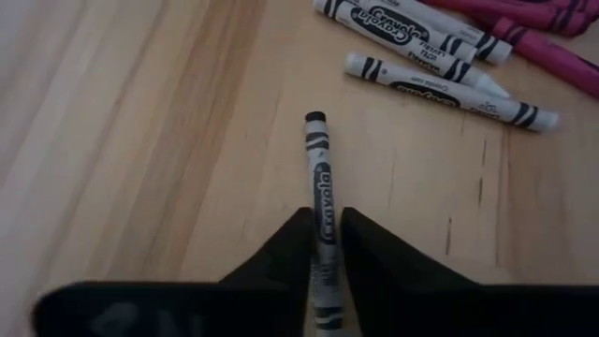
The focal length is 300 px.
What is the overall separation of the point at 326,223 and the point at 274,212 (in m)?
0.02

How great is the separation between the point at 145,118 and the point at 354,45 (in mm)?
77

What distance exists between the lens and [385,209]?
0.09 m

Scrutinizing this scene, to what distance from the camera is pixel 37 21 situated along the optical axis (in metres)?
0.12

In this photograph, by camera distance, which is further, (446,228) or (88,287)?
(446,228)

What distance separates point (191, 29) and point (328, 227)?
9.0 cm

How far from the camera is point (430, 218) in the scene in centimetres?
8.7

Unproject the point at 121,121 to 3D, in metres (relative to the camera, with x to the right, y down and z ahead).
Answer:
(-0.064, -0.018, 0.106)

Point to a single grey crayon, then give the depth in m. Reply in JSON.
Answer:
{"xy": [318, 167], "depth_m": 0.088}

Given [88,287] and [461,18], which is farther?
[461,18]

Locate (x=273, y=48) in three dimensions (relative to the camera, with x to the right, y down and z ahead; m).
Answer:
(-0.010, -0.043, 0.106)

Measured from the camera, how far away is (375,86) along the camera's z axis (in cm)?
9.8

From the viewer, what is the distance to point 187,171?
0.327 ft

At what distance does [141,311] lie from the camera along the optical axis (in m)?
0.03

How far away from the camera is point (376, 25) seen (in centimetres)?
10.1

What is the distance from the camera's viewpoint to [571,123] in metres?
0.09

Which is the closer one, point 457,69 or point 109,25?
point 457,69

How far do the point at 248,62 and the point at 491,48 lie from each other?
0.264ft
